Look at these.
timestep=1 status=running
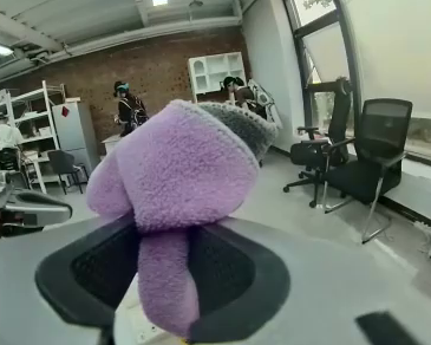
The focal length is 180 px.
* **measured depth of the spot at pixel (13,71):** 1.8 m.
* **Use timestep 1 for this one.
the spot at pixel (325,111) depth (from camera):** 2.5 m.
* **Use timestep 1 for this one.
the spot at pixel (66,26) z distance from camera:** 1.6 m.
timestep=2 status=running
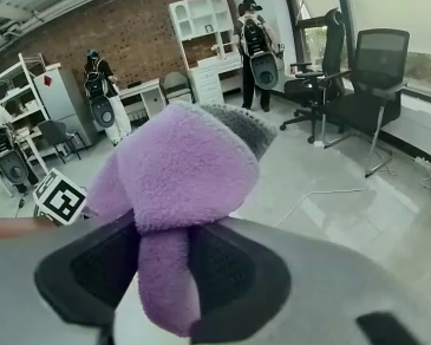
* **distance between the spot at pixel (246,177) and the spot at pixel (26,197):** 3.1 m.
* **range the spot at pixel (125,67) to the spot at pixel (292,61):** 2.9 m.
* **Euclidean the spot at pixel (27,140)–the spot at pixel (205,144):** 3.3 m.
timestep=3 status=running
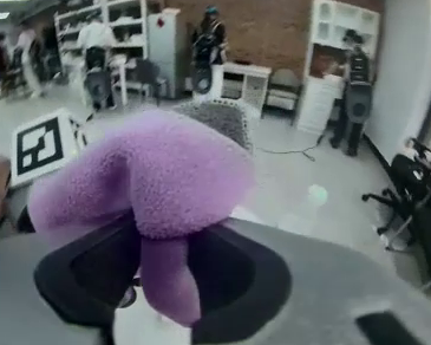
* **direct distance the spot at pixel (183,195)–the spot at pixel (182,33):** 3.5 m.
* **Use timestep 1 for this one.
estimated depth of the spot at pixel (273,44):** 2.4 m.
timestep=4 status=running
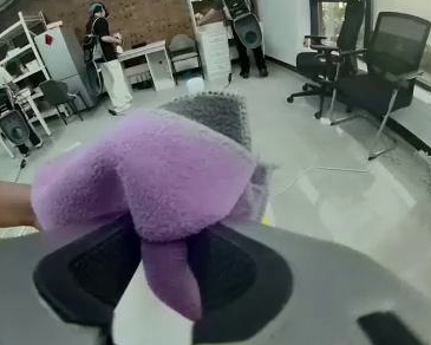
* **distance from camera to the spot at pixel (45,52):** 1.5 m.
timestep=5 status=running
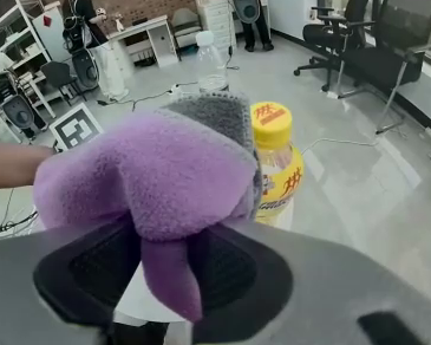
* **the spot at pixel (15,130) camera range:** 1.8 m.
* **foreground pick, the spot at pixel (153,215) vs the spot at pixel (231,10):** The spot at pixel (153,215).
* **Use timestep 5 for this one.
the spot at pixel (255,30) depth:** 2.6 m.
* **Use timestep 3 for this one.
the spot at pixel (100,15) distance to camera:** 1.5 m.
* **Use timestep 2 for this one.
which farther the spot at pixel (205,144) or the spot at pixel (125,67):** The spot at pixel (125,67).
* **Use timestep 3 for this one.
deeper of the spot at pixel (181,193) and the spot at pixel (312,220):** The spot at pixel (312,220).
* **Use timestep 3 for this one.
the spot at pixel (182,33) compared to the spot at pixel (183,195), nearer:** The spot at pixel (183,195).
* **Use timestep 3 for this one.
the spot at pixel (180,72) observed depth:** 2.9 m.
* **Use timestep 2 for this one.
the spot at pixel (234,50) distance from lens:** 2.9 m.
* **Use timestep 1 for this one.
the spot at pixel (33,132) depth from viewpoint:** 2.2 m.
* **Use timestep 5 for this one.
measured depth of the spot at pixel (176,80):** 2.1 m.
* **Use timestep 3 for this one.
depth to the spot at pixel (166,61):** 2.6 m.
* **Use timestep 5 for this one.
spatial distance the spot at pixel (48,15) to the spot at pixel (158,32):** 1.8 m.
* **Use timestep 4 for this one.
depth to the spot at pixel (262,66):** 2.4 m.
